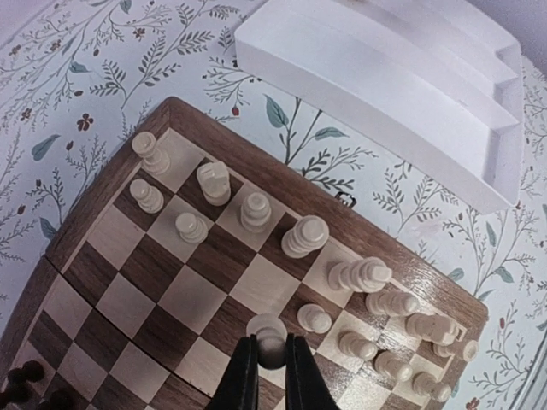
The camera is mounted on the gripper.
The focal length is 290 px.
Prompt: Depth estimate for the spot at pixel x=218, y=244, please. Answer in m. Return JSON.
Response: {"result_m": 0.165}

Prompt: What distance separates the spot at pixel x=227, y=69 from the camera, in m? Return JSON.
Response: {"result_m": 0.228}

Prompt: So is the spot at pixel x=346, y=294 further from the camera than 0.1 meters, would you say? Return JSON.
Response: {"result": true}

